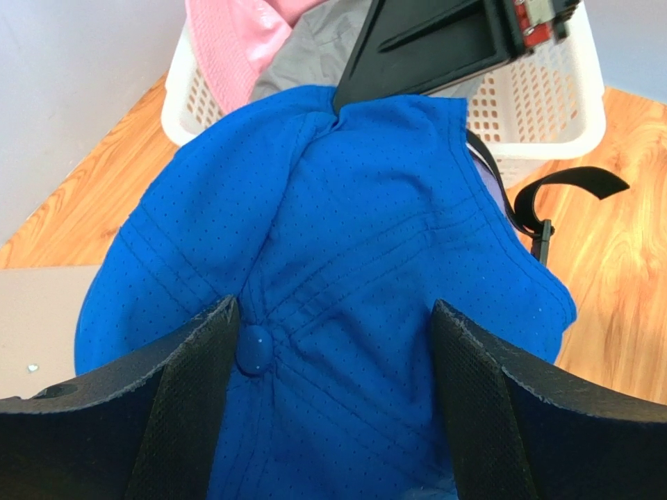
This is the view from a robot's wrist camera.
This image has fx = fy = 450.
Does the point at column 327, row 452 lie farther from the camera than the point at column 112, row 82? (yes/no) No
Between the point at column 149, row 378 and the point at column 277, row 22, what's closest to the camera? The point at column 149, row 378
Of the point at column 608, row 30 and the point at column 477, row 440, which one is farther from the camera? The point at column 608, row 30
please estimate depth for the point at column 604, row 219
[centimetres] 41.7 centimetres
